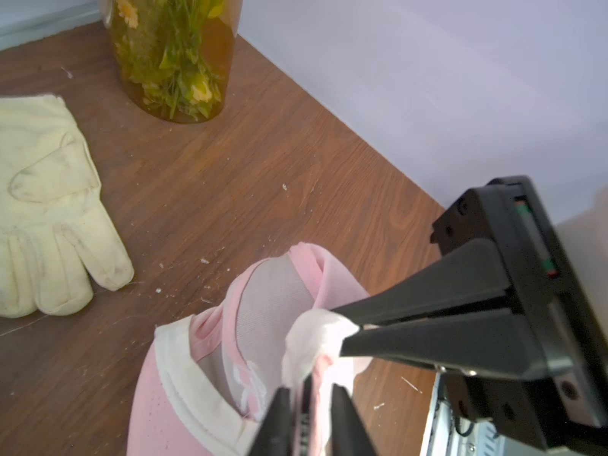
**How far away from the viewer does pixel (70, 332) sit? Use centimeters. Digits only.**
23.4

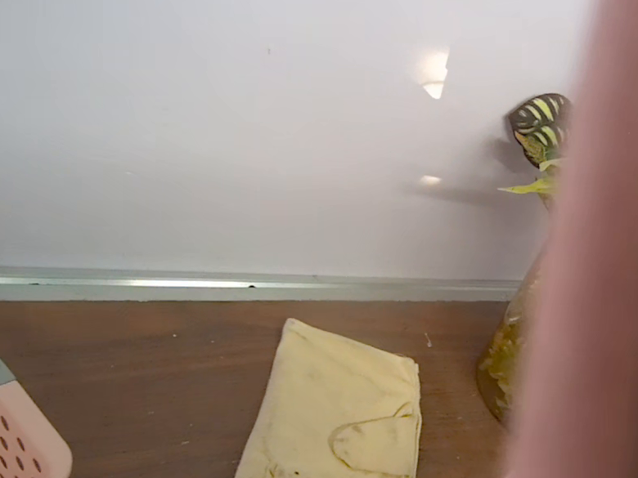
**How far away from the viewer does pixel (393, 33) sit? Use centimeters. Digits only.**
45.2

